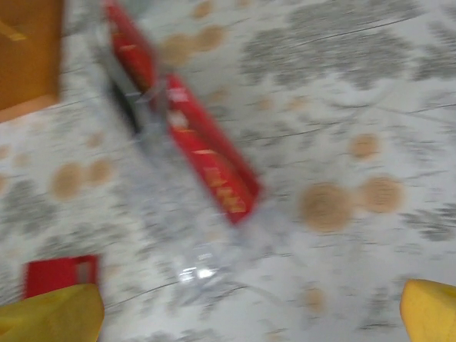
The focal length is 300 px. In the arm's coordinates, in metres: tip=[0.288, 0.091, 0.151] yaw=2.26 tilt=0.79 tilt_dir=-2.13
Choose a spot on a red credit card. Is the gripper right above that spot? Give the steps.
Red credit card: at (50, 275)
Going straight down, the gripper lands at: (308, 284)
Error right in the picture ≈ -0.226 m
Error up in the picture ≈ 0.009 m
Picture right, in the arm's axes = (cos(yaw), sin(yaw)) = (cos(2.26), sin(2.26)) = (-0.636, 0.772)
Picture up, in the arm's axes = (-sin(yaw), cos(yaw)) = (-0.772, -0.636)
Move = error right × picture right + error up × picture up = -0.226 × (-0.636, 0.772) + 0.009 × (-0.772, -0.636) = (0.137, -0.180) m
Goal = tip + move = (0.288, 0.091) + (0.137, -0.180) = (0.425, -0.089) m
Length of the move = √(0.137² + (-0.180)²) = 0.226 m
Lined up (within 0.02 m)? 0.226 ≥ 0.02, so no
